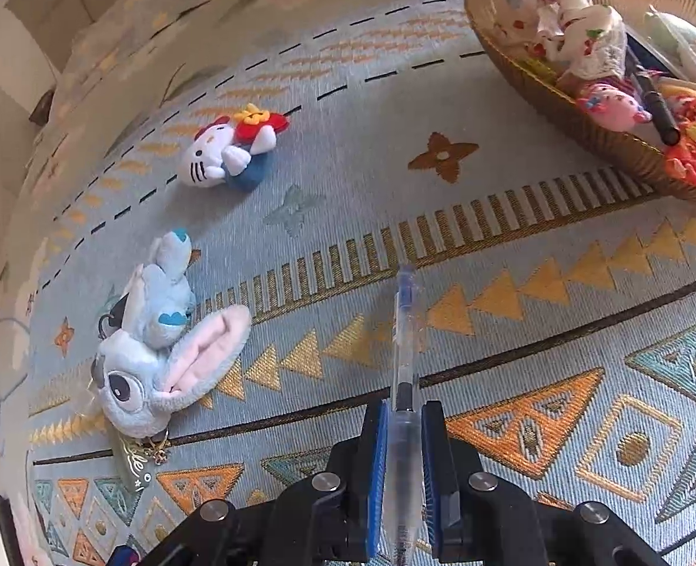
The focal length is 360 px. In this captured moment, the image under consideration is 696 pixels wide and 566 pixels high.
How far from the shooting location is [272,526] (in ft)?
0.194

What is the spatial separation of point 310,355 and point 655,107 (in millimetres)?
201

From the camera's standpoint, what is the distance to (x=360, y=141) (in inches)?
9.20

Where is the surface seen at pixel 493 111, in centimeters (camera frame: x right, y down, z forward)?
(9.1, -11.7, 20.8)

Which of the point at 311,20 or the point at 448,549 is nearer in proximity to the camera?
the point at 448,549

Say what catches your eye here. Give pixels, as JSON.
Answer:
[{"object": "clear pen", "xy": [404, 364]}]

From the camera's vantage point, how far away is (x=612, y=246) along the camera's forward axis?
0.154 metres

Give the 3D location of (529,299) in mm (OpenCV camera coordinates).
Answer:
(88, 7, 161)

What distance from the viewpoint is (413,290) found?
182 mm

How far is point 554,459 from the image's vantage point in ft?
0.429

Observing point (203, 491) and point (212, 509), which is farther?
point (203, 491)

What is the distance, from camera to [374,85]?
0.830 feet

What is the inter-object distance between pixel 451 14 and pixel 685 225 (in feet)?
0.911

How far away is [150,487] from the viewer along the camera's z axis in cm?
20.3

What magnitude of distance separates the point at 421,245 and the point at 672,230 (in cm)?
14.9

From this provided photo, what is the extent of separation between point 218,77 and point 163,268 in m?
0.283

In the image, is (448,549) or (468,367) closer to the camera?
(448,549)

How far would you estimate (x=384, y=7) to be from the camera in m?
0.310
